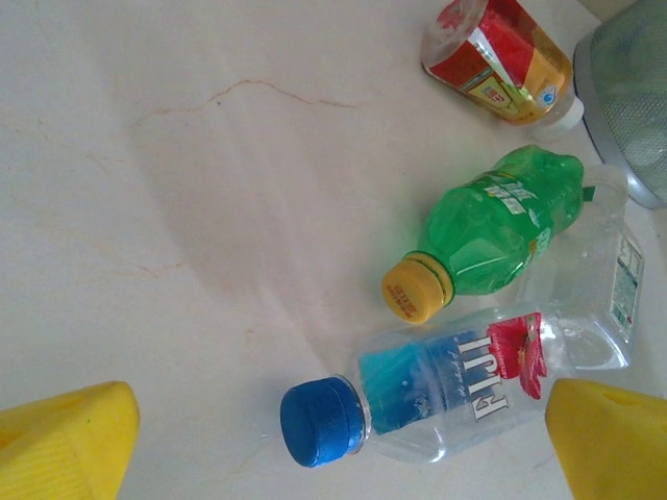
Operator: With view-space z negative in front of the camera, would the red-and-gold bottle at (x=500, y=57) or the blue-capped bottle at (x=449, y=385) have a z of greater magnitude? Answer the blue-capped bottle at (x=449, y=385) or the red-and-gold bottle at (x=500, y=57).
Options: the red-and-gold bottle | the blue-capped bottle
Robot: the red-and-gold bottle
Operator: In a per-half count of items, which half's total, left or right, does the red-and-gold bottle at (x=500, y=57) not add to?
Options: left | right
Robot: left
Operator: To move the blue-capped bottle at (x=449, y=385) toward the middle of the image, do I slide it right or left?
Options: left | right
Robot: left
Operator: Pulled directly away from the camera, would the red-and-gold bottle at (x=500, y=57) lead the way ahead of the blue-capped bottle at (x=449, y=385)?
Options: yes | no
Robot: yes
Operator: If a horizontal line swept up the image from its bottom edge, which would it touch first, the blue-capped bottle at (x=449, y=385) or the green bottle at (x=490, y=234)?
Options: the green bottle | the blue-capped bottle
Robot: the blue-capped bottle
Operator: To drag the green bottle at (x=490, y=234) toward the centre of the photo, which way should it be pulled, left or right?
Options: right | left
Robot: left
